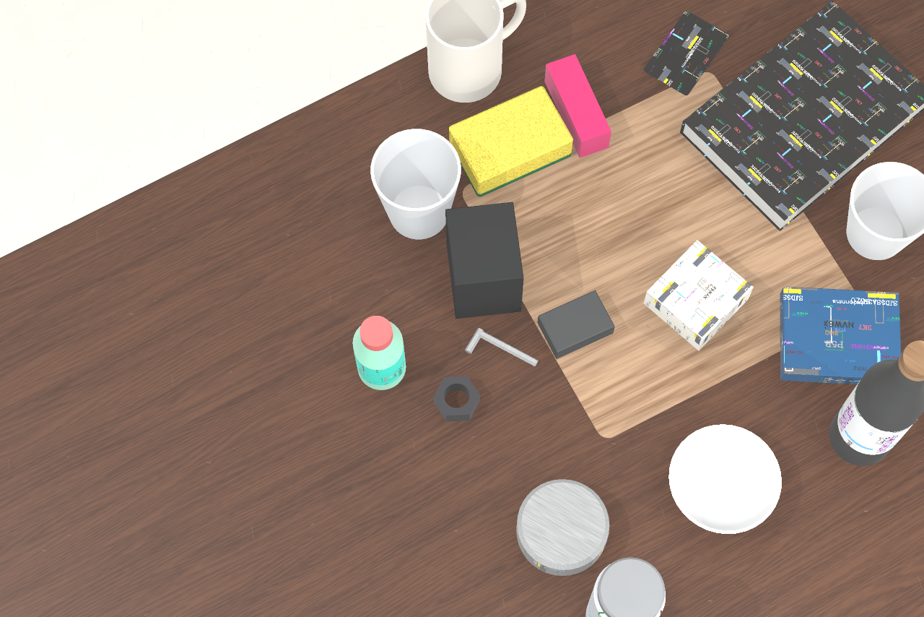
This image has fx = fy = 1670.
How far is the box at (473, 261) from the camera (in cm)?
157.5
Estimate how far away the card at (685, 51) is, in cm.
173.5
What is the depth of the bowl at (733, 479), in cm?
155.1
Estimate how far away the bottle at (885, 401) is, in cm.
142.8
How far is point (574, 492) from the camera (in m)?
1.547
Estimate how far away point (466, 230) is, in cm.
157.6
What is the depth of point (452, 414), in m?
1.589
